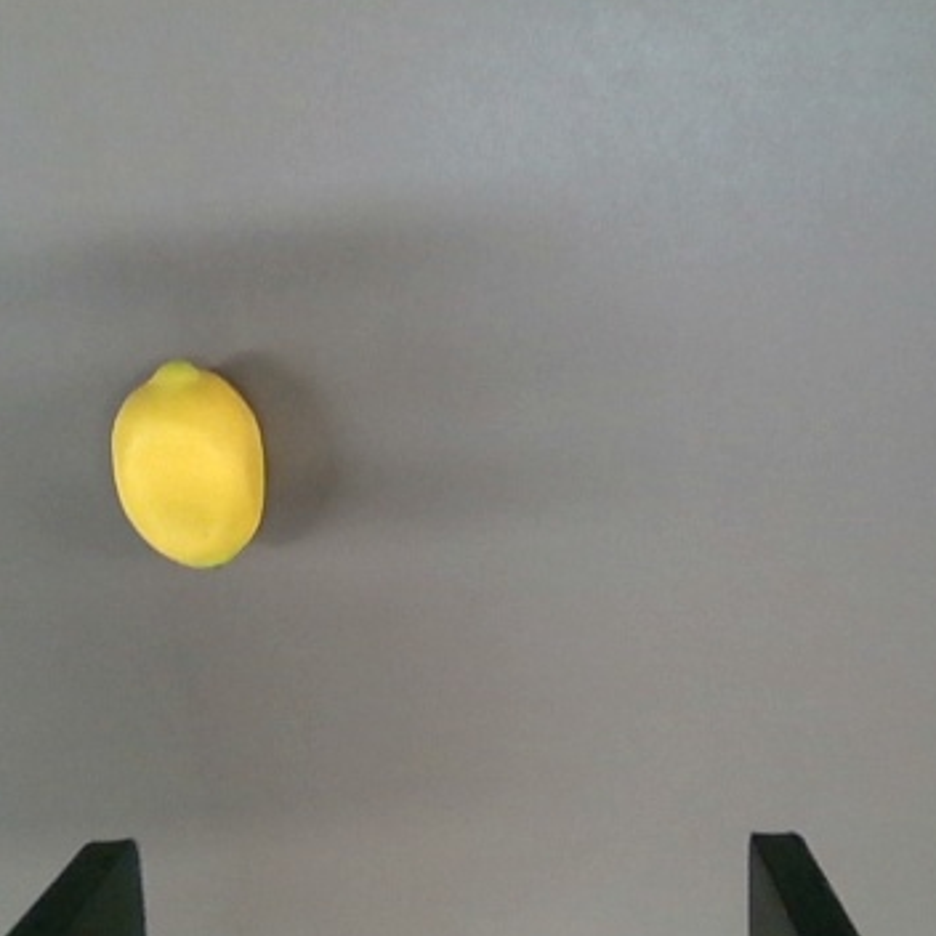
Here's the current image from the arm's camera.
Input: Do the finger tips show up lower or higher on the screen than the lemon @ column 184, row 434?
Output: Lower
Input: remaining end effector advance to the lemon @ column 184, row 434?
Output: 266 millimetres
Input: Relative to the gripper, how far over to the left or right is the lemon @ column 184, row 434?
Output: Left by 122 millimetres
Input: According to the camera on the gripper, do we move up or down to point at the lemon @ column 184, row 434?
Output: Up
